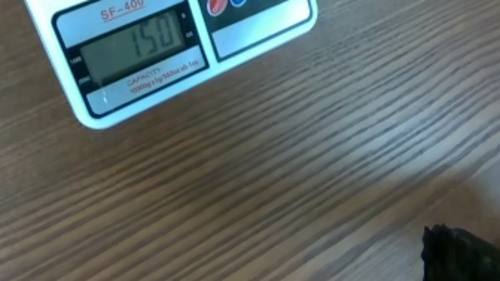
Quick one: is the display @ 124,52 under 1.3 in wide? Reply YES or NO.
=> YES
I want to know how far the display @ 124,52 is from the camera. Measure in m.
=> 0.239 m
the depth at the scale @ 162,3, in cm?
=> 24.3 cm
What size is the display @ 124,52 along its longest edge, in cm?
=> 5.0 cm
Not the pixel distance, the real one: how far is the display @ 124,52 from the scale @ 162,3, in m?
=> 0.031 m
